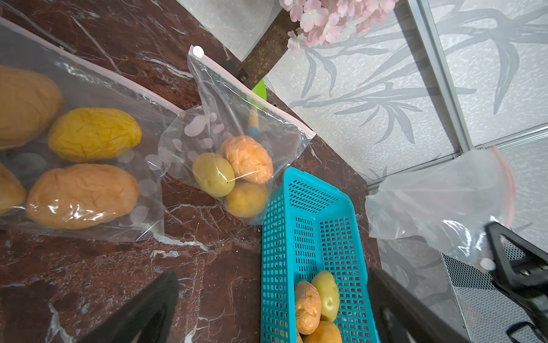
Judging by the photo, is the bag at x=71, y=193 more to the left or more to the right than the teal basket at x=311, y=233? left
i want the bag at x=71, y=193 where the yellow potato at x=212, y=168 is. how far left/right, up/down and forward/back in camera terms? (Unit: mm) 108 millimetres right / 24 millimetres up / 95 millimetres forward
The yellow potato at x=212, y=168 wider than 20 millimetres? yes
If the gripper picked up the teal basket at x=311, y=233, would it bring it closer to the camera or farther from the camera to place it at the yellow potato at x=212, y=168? closer
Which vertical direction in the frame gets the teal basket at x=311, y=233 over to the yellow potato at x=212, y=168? up
